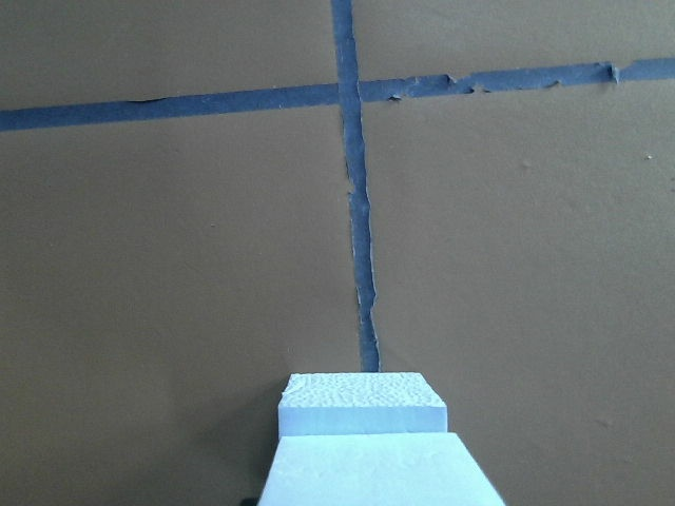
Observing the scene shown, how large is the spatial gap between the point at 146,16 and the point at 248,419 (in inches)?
7.68

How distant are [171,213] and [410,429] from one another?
0.143 metres

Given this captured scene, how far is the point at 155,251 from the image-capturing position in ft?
0.748

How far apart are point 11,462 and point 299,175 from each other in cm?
18.7

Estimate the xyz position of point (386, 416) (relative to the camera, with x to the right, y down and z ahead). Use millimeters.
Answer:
(17, 56, 170)

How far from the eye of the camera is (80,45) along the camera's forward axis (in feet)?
0.755

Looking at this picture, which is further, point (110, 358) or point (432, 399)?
point (110, 358)

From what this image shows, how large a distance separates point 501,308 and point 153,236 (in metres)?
0.166

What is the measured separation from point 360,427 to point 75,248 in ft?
0.510

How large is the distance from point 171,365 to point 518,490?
0.171 m

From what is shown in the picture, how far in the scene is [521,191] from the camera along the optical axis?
0.232 m

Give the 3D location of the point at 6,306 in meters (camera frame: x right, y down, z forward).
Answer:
(-0.153, 0.023, 0.226)

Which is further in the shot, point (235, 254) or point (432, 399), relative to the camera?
point (235, 254)

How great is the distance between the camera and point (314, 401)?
17.6cm

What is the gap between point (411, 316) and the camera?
22.9 cm

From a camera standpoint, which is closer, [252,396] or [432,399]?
[432,399]

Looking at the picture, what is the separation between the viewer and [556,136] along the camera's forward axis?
9.16 inches

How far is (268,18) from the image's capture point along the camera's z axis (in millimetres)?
232

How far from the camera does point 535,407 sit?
22.9cm

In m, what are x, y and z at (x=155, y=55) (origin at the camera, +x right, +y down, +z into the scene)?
(-0.086, -0.094, 0.231)

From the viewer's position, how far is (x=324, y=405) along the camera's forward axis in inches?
6.74
